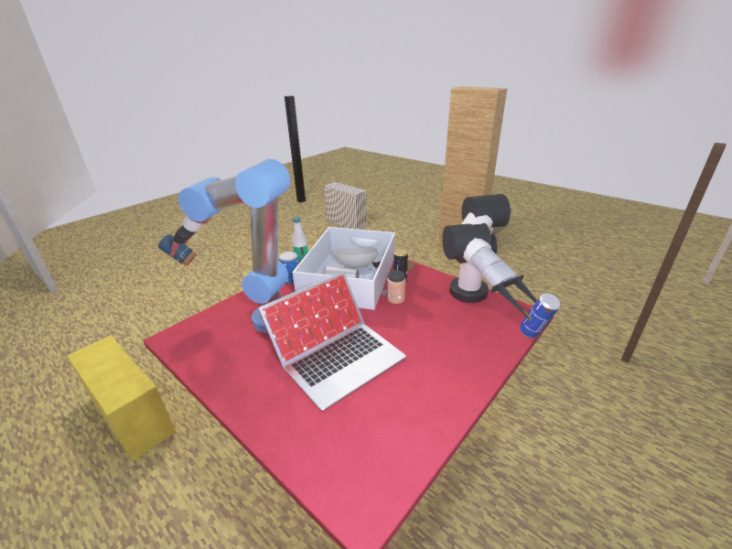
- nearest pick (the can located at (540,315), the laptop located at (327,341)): The can
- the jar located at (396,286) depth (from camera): 135 cm
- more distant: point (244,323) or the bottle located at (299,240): The bottle located at (299,240)
